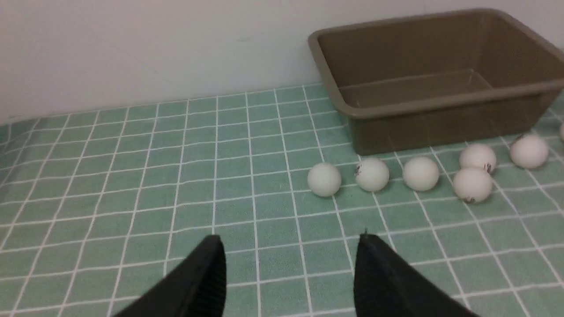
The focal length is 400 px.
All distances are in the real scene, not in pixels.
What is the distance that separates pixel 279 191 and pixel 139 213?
0.167m

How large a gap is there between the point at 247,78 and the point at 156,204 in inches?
11.01

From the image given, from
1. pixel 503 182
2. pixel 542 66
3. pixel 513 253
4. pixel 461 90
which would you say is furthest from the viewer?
pixel 461 90

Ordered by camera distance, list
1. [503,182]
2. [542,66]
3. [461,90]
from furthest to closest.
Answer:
[461,90] → [542,66] → [503,182]

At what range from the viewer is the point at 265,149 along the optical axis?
54.0 centimetres

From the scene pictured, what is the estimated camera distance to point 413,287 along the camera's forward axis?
3.34 inches

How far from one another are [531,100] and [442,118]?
11.4 centimetres

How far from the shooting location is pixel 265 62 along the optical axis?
0.646m

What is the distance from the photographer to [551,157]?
48.0 cm

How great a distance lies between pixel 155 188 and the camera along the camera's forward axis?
50.1 cm

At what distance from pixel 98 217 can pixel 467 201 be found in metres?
0.421

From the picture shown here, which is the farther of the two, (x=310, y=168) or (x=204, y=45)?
(x=204, y=45)

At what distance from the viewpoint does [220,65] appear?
0.642m

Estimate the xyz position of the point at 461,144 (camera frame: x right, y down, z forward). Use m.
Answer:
(0.229, -0.025, 0.516)

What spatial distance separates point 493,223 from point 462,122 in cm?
14.0

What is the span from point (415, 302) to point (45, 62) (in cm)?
69.2

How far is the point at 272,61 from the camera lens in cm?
64.6

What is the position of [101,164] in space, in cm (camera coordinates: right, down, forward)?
(-24.8, 0.2, 54.4)

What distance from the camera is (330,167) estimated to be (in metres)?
0.453

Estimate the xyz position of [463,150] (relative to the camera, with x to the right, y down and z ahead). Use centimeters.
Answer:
(21.7, -1.6, 48.3)

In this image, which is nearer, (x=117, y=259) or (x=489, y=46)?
(x=117, y=259)

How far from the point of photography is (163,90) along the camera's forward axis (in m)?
0.667
